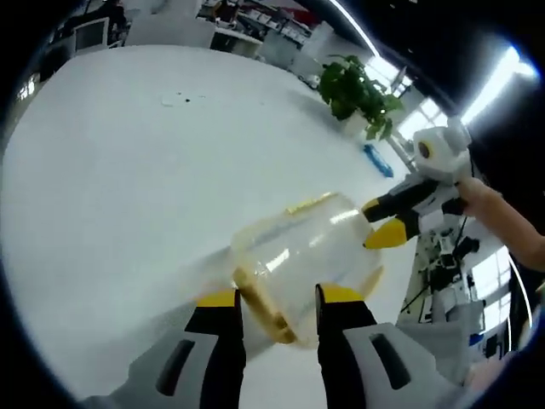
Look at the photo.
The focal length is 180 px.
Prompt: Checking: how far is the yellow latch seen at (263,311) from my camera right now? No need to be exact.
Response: Seen from the camera, the yellow latch seen at (263,311) lies at a depth of 10 centimetres.

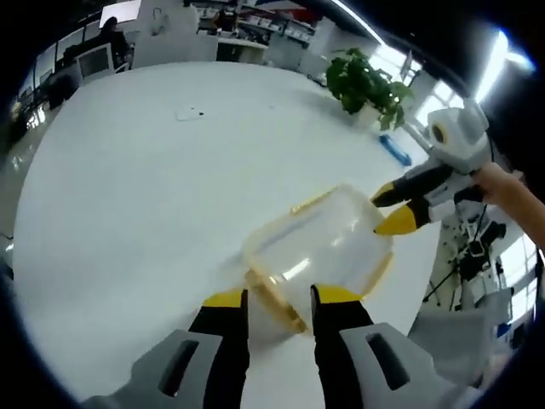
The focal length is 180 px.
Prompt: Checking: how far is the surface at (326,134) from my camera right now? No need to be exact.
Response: Seen from the camera, the surface at (326,134) lies at a depth of 47 centimetres.

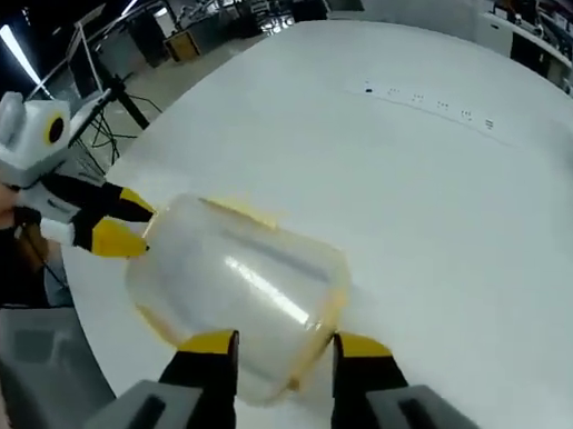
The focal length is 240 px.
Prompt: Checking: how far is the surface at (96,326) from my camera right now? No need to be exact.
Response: Seen from the camera, the surface at (96,326) lies at a depth of 23 centimetres.

